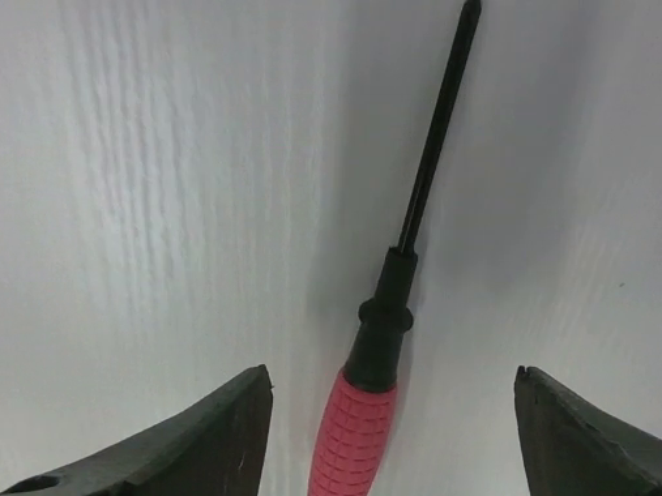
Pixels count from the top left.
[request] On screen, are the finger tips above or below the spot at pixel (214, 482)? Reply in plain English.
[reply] The finger tips appear above the spot at pixel (214, 482) in the image.
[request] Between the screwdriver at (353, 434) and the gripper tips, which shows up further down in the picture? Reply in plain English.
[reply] The screwdriver at (353, 434) is further down in the picture.
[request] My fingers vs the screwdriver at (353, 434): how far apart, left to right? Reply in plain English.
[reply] I'd say 1.3 cm left.
